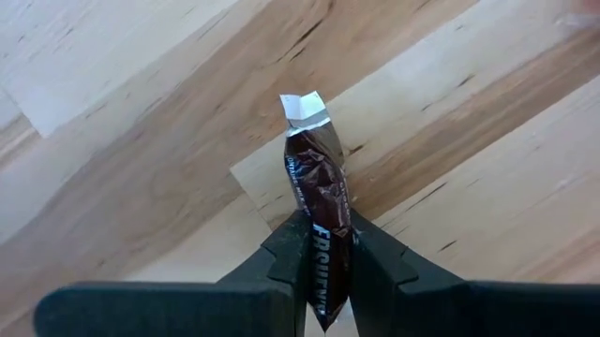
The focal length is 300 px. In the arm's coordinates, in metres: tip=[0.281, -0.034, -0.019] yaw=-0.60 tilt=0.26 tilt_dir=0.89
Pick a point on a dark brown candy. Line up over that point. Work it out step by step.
Dark brown candy: at (313, 148)
Where the gripper would land: (330, 223)
Offset right in the image ≈ -0.007 m
Offset up in the image ≈ 0.028 m
Image right, in the arm's axes = (cos(yaw), sin(yaw)) = (cos(-0.60), sin(-0.60)) = (0.825, -0.565)
Image up, in the arm's axes = (-sin(yaw), cos(yaw)) = (0.565, 0.825)
Move = offset right × image right + offset up × image up = -0.007 × (0.825, -0.565) + 0.028 × (0.565, 0.825) = (0.010, 0.027) m
Target = tip + move = (0.281, -0.034) + (0.010, 0.027) = (0.291, -0.007) m
Length of the move = √(0.010² + 0.027²) = 0.029 m
Lined up to begin with (within 0.02 m)? 0.029 ≥ 0.02, so no
